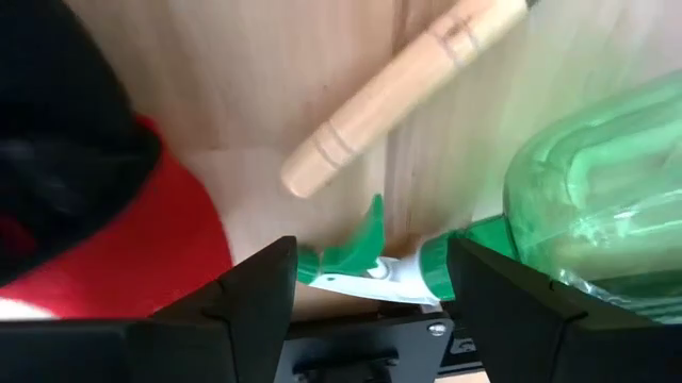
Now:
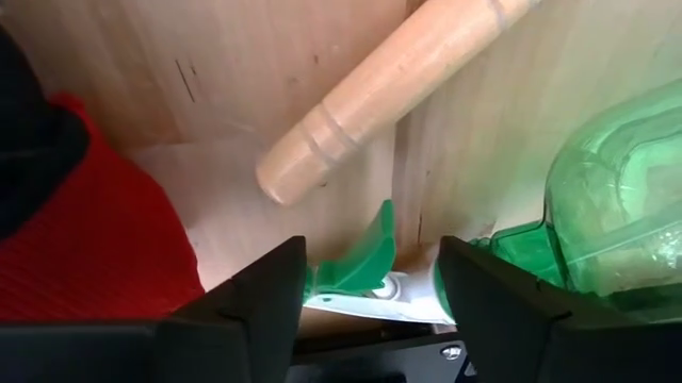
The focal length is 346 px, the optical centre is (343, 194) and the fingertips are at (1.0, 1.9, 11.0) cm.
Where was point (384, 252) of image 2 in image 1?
[375, 238]
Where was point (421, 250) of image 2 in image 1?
[410, 239]
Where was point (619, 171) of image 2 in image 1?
[566, 172]
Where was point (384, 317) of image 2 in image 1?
[379, 298]
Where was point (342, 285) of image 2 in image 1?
[343, 266]
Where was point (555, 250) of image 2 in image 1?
[509, 237]
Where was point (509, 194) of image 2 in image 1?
[482, 192]
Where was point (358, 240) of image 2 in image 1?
[356, 229]
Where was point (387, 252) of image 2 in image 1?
[377, 239]
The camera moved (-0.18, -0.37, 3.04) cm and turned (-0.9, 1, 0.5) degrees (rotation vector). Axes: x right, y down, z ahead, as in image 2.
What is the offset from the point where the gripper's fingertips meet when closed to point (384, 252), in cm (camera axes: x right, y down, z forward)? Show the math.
In image 1: (375, 238)
Lens distortion: small
Without the rotation = (375, 238) rotated by (0.9, -1, -0.5) degrees = (369, 232)
Shift in y = 232 - 252 = -20 px
Pixels from centre = 232 - 194 = 38 px
Depth = (focal length * move down - pixels from centre * move ahead) / shift = (346 * (-0.37) - 38 * 3.04) / (-20) = (-128.02 - 115.52) / (-20) = -243.54 / (-20) = 12.2 cm
Right of the camera = (x - centre x) * depth / focal length = (384 - 343) * 12.2 / 346 = 1.4 cm
Down from the camera = (y - centre y) * depth / focal length = (252 - 194) * 12.2 / 346 = 2.0 cm
Offset = (right, down, depth) - fingertips = (1.4, 2.0, 12.2) - (1.0, 1.9, 11.0) = (0.4, 0.1, 1.2) cm
Between the fingers? maybe
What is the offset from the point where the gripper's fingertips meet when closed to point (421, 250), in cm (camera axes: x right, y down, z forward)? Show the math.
In image 1: (410, 239)
Lens distortion: small
Without the rotation = (410, 239) rotated by (0.9, -1, -0.5) degrees = (404, 233)
Shift in x = 404 - 421 = -17 px
Pixels from centre = 404 - 343 = 61 px
Depth = (focal length * move right - pixels from centre * move ahead) / shift = (346 * (-0.18) - 61 * 3.04) / (-17) = (-62.28 - 185.44) / (-17) = -247.72 / (-17) = 14.6 cm
Right of the camera = (x - centre x) * depth / focal length = (421 - 343) * 14.6 / 346 = 3.3 cm
Down from the camera = (y - centre y) * depth / focal length = (250 - 194) * 14.6 / 346 = 2.4 cm
Offset = (right, down, depth) - fingertips = (3.3, 2.4, 14.6) - (1.0, 1.9, 11.0) = (2.3, 0.5, 3.6) cm
Between the fingers? no
